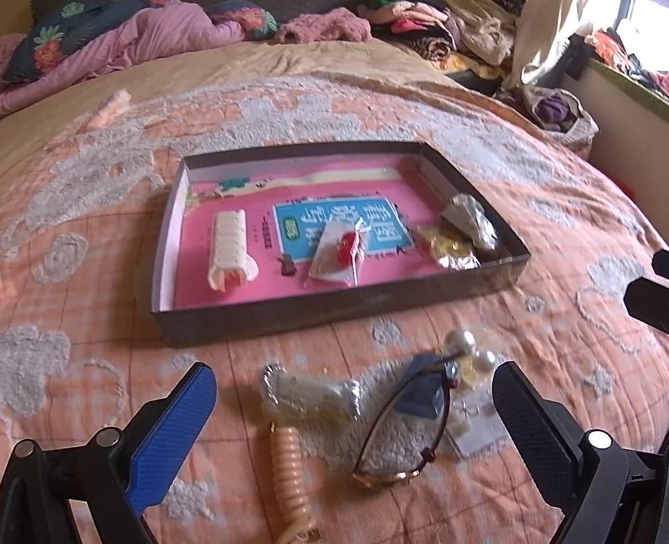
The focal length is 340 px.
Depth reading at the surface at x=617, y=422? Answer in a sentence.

Seen from the camera, the surface at x=617, y=422 lies at a depth of 192 millimetres.

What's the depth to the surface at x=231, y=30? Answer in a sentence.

The surface at x=231, y=30 has a depth from the camera of 1150 millimetres.

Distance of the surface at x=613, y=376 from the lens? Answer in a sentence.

The distance between the lens and the surface at x=613, y=376 is 218 millimetres.

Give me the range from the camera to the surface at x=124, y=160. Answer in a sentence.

Along the camera's viewing axis, the surface at x=124, y=160 is 416 millimetres out.

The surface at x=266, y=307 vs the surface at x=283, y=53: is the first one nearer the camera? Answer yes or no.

Yes.

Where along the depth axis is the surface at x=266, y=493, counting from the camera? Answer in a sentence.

The distance from the camera to the surface at x=266, y=493 is 167 millimetres.

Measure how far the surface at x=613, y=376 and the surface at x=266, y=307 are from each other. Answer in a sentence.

The estimated distance from the surface at x=266, y=307 to the surface at x=613, y=376 is 300 millimetres.

